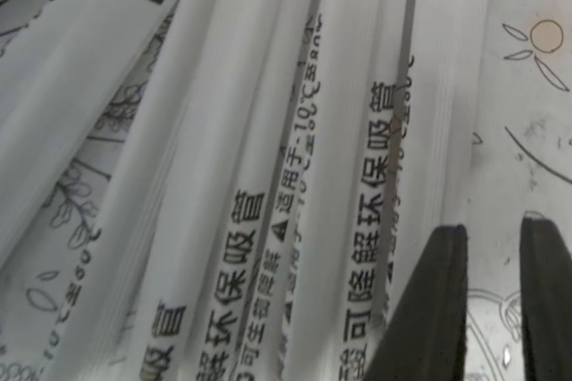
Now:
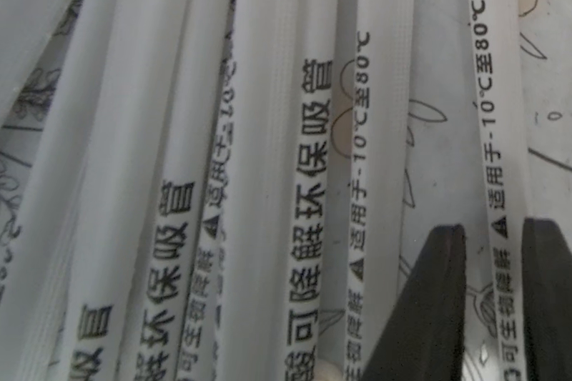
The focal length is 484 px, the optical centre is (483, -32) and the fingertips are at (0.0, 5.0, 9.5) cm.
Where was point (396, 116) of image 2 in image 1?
[442, 138]
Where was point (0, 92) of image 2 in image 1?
[90, 105]
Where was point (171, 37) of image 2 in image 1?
[252, 59]
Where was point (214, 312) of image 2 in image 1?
[282, 308]
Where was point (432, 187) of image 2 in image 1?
[466, 202]
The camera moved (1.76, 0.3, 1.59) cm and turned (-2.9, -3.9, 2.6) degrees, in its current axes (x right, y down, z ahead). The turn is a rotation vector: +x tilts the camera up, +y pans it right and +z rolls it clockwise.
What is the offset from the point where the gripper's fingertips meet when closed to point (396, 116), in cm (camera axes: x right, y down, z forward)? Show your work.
In image 1: (442, 138)
Lens distortion: small
Without the rotation = (442, 138) rotated by (2.9, 3.9, -2.6) degrees = (482, 111)
Parallax in x = 482 − 396 = 86 px
Pixels from centre = 482 − 483 = -1 px
Depth = (focal length × move right − pixels from centre × move ahead) / parallax = (484 × 1.76 − (-1) × 1.59) / 86 = (851.84 − (-1.59)) / 86 = 853.43 / 86 = 9.9 cm
Right of the camera = (x − centre x) × depth / focal length = (396 − 483) × 9.9 / 484 = -1.8 cm
Down from the camera = (y − centre y) × depth / focal length = (116 − (-32)) × 9.9 / 484 = 3.0 cm
From the fingertips = (right, down, depth) − fingertips = (-1.8, 3.0, 9.9) − (0.0, 5.0, 9.5) = (-1.8, -2.0, 0.4) cm
Between the fingers? maybe
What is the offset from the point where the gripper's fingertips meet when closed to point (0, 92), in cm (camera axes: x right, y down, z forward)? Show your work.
In image 1: (90, 105)
Lens distortion: small
Without the rotation = (90, 105) rotated by (2.9, 3.9, -2.6) degrees = (152, 89)
Parallax in x = 152 − 0 = 152 px
Pixels from centre = 152 − 483 = -331 px
Depth = (focal length × move right − pixels from centre × move ahead) / parallax = (484 × 1.76 − (-331) × 1.59) / 152 = (851.84 − (-526.29)) / 152 = 1378.13 / 152 = 9.1 cm
Right of the camera = (x − centre x) × depth / focal length = (0 − 483) × 9.1 / 484 = -9.1 cm
Down from the camera = (y − centre y) × depth / focal length = (92 − (-32)) × 9.1 / 484 = 2.3 cm
From the fingertips = (right, down, depth) − fingertips = (-9.1, 2.3, 9.1) − (0.0, 5.0, 9.5) = (-9.1, -2.7, -0.4) cm
Between the fingers? no
